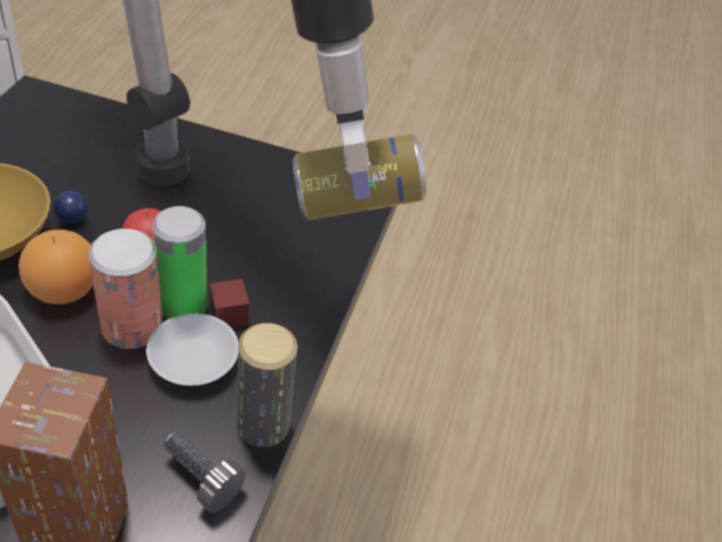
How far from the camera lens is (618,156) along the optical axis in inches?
94.68

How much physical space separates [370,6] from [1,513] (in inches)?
21.82

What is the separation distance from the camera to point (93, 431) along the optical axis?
60.1cm

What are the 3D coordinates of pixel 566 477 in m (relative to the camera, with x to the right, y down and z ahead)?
(0.403, 0.404, 1.629)

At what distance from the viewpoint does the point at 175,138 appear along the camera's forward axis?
3.411ft

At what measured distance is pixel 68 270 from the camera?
2.822ft

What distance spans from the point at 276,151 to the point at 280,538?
2.365ft

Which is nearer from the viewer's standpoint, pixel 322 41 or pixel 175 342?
pixel 322 41

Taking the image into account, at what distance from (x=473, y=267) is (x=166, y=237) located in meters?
1.286

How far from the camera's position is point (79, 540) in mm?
650

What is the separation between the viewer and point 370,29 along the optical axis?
9.024 feet

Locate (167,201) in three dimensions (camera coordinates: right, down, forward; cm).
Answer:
(-24.9, -8.9, 104.5)

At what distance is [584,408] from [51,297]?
1223 millimetres

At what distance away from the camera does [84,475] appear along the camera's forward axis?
1.964 ft

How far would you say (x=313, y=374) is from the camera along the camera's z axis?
0.882m
